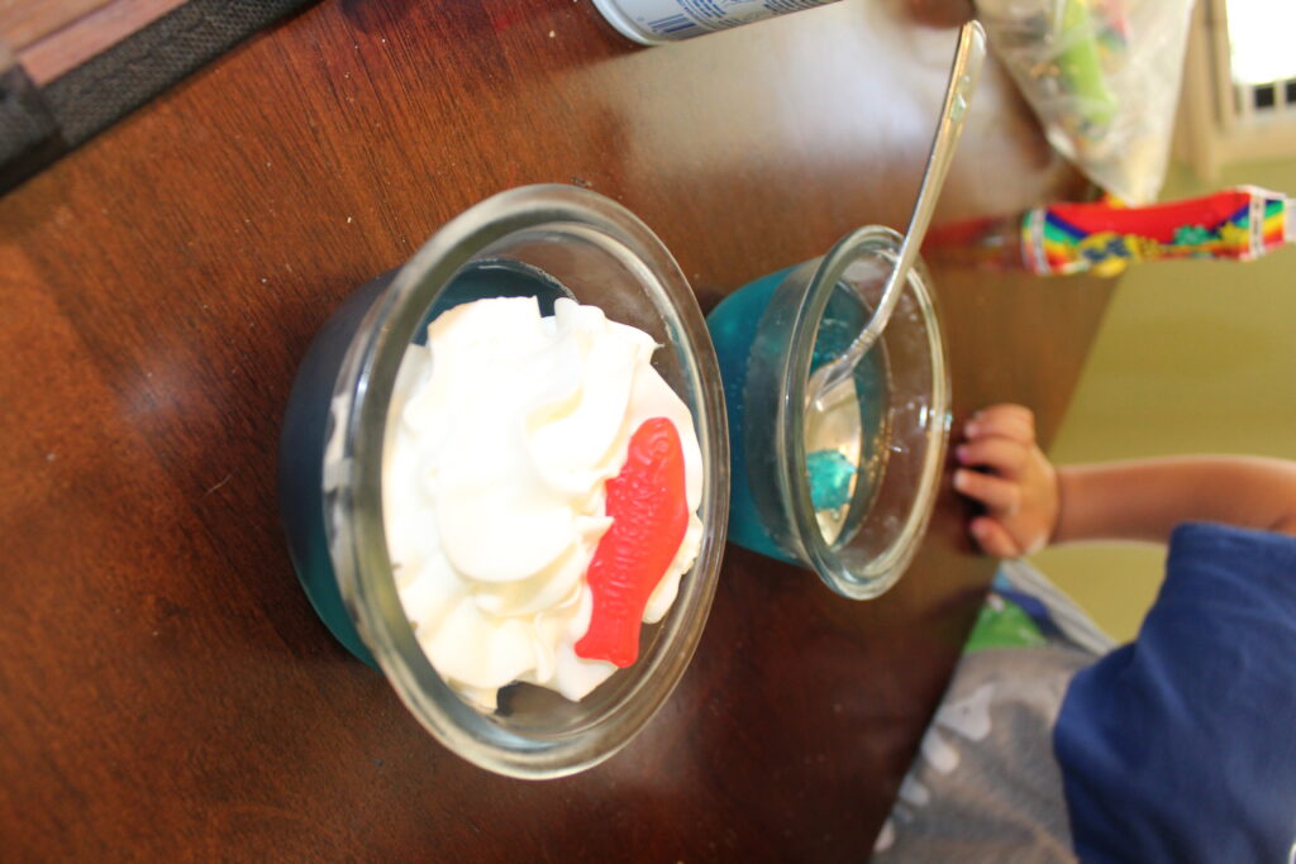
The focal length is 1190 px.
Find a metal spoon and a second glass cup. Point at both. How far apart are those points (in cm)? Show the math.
Metal spoon: pixel (923, 208), depth ≈ 29.5 cm
Second glass cup: pixel (843, 445), depth ≈ 31.9 cm
Offset in the image plane ≈ 6.2 cm
Depth offset = 31.9 - 29.5 = 2.4 cm
Distance = sqrt(offset in the image plane^2 + depth offset^2) = sqrt(6.2^2 + 2.4^2) = 6.6 cm
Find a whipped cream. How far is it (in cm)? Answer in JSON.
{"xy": [519, 485], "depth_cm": 21.5}
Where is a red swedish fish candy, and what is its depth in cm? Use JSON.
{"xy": [635, 542], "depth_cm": 22.7}
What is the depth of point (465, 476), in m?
0.208
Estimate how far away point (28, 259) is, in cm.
19.8
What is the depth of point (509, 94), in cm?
25.9
